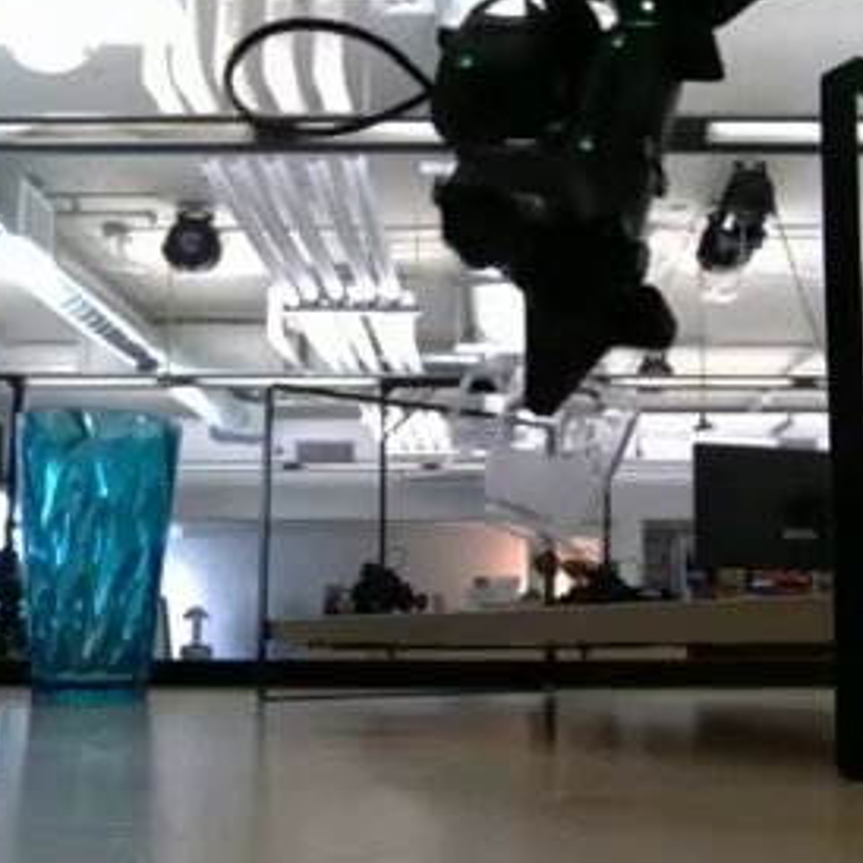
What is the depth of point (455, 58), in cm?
56.3
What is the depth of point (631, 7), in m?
0.55
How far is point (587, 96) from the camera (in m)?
0.53
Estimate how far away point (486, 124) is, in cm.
57.3
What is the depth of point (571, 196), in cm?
45.0
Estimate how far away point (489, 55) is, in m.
0.56
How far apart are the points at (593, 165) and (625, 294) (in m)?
0.08
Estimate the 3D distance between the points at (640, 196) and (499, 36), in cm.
12.6
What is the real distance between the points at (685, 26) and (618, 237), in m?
0.12
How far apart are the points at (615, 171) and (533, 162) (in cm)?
8.1
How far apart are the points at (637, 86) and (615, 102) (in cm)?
1.5
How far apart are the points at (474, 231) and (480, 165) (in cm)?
9.3
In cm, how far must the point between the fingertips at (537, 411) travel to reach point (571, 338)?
4.1
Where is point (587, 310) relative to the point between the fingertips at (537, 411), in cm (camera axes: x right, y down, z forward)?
2.4, -4.7, -2.2
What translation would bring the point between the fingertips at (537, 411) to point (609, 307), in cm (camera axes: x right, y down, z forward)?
3.8, -5.5, 0.6
